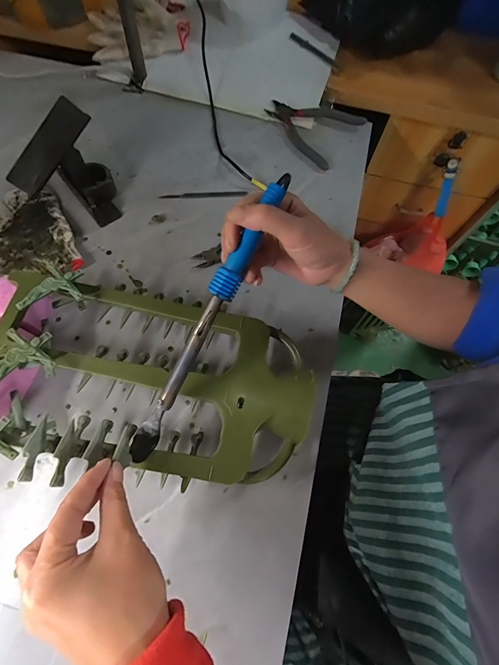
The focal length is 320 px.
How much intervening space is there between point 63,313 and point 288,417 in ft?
1.081

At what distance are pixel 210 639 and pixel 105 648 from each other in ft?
0.581

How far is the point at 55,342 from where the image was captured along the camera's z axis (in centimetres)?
41.8

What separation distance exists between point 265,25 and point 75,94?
418 mm

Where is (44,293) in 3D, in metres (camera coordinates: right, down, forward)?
(-0.217, -0.042, 0.338)

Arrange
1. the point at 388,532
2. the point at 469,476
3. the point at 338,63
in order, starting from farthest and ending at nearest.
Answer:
1. the point at 338,63
2. the point at 388,532
3. the point at 469,476

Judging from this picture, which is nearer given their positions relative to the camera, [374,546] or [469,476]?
[469,476]

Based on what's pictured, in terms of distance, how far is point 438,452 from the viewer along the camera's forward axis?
0.254 metres

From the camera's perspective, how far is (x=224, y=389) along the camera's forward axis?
0.334 metres

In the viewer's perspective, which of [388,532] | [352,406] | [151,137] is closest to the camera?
[388,532]

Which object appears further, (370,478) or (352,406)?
(352,406)

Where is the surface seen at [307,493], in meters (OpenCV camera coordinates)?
(0.065, 0.179, 0.354)

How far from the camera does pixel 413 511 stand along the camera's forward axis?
0.998 feet

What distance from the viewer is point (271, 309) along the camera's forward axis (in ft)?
1.421

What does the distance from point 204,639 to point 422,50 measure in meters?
1.027

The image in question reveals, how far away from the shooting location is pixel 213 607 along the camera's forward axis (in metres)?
0.322

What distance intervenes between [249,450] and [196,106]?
0.625 metres

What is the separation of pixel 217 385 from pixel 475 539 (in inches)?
9.26

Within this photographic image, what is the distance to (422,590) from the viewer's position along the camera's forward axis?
281 mm

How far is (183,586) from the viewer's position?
0.327 m

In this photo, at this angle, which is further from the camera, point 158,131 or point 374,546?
point 158,131

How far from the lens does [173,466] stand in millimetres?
309

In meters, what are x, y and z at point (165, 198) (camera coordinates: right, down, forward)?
(-0.136, -0.217, 0.508)
